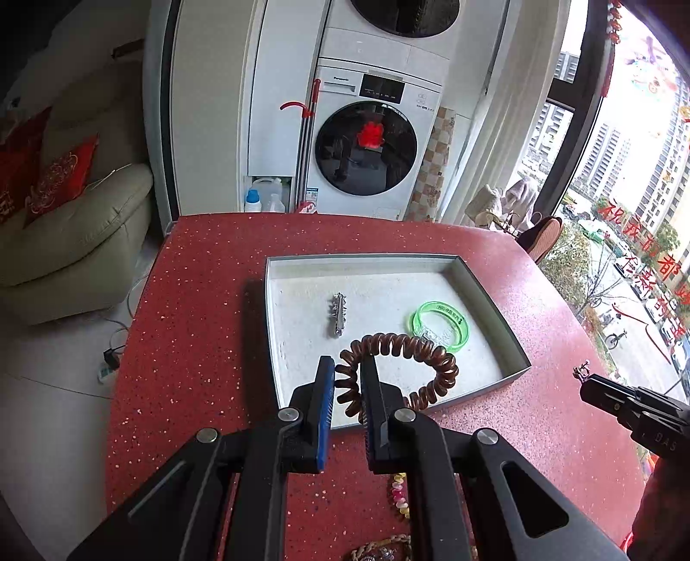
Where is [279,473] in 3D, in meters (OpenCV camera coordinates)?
(-0.017, 0.044, 0.053)

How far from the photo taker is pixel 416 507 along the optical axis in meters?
0.043

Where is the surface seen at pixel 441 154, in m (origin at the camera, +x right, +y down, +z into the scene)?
(0.511, -0.767, 1.247)

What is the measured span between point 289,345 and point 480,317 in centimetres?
26.4

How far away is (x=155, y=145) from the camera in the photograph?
661 millimetres

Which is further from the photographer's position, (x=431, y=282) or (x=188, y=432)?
(x=431, y=282)

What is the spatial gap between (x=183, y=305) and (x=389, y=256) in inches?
11.05

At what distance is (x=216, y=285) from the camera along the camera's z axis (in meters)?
0.315

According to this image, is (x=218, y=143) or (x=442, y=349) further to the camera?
(x=218, y=143)

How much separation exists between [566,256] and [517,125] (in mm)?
3844

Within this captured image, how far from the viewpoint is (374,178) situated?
4.088 ft

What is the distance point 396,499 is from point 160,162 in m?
1.133

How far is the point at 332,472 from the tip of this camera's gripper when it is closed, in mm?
135

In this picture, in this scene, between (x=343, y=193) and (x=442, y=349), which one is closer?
(x=442, y=349)

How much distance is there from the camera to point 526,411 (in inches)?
10.11

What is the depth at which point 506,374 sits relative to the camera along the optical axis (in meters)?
0.289

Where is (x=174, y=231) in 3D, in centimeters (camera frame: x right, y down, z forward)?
(-29.6, -10.8, 37.5)

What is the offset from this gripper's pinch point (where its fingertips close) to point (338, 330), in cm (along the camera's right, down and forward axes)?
(-1.0, 0.4, 16.0)

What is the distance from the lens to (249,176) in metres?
1.151

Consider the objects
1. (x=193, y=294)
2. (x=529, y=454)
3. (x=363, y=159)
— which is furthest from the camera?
(x=363, y=159)

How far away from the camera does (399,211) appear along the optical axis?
4.684 ft

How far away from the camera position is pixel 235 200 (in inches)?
36.17

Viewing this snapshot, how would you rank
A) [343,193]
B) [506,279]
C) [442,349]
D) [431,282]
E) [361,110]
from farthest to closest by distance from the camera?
1. [343,193]
2. [361,110]
3. [506,279]
4. [431,282]
5. [442,349]

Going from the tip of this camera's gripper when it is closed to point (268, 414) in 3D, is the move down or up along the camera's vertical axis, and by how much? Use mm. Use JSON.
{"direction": "down", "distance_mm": 75}

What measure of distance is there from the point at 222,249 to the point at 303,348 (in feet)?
0.684

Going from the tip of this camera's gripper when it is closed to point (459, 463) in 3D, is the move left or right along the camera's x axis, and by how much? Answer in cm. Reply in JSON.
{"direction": "right", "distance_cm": 3.2}

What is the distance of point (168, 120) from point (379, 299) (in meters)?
0.934
